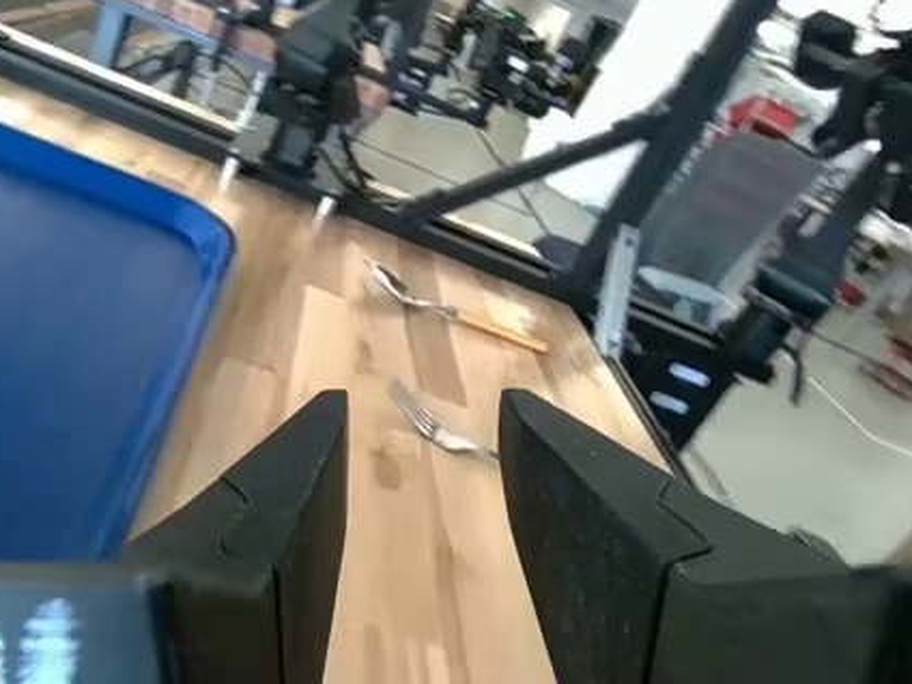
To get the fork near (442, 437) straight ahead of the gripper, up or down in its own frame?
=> Down.
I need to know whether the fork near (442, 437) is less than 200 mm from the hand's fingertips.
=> No.
